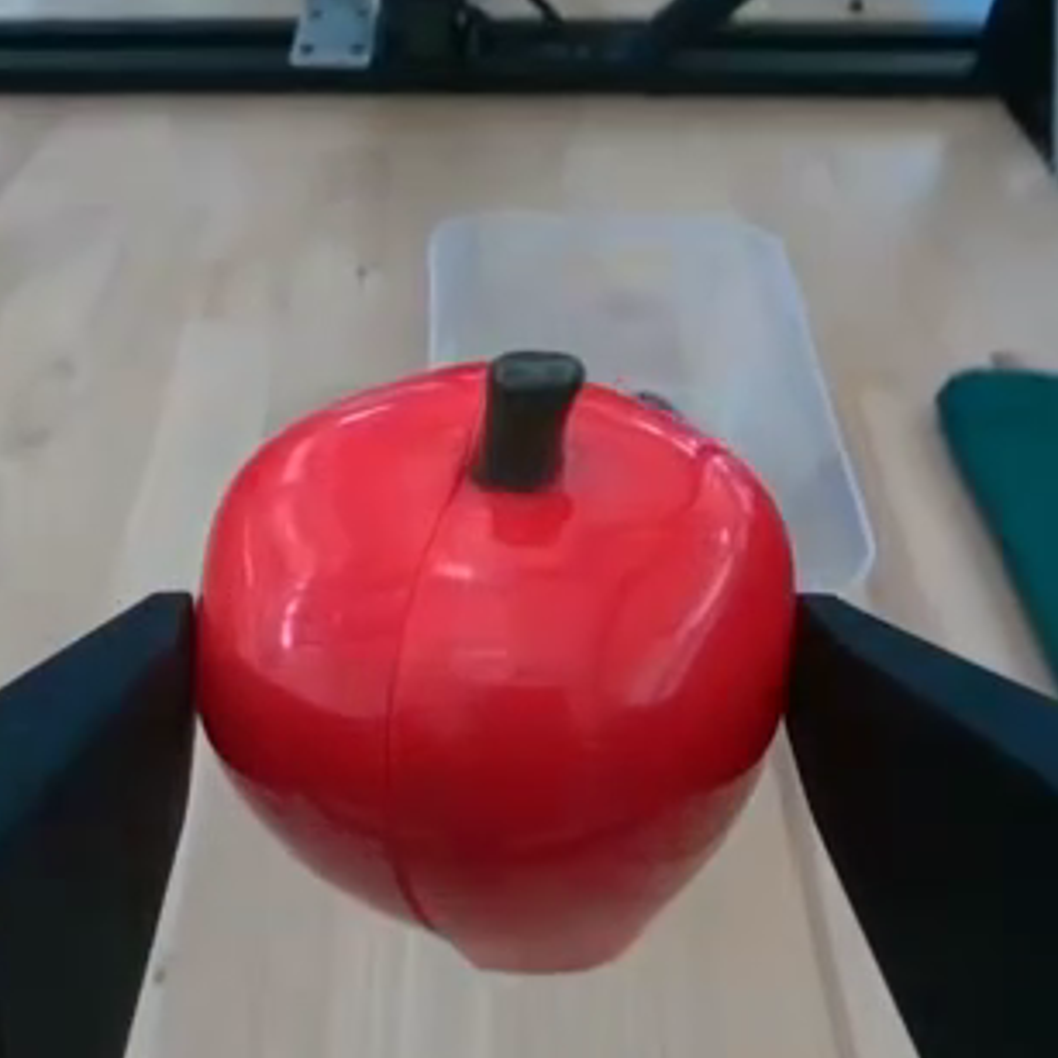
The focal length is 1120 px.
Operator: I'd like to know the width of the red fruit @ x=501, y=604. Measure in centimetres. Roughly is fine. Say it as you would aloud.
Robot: Five centimetres.
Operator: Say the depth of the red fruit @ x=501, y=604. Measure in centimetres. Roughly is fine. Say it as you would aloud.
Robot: Nine centimetres.
